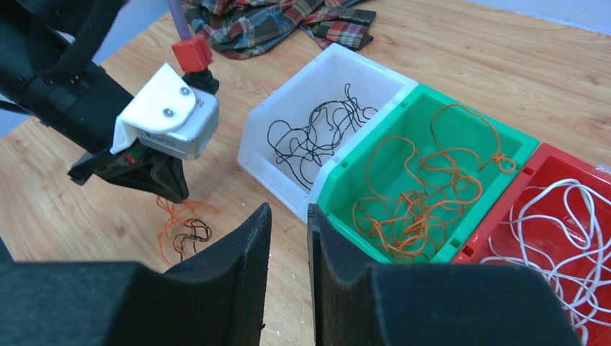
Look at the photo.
### If the image is split into two equal columns numbered 0 and 1 from the left, which holds the green plastic bin at <463, 131>, column 1 or column 0? Return JSON.
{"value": "column 1"}

### Is a right pan the correct fix for the green plastic bin at <463, 131> being off-centre? Return JSON.
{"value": "yes"}

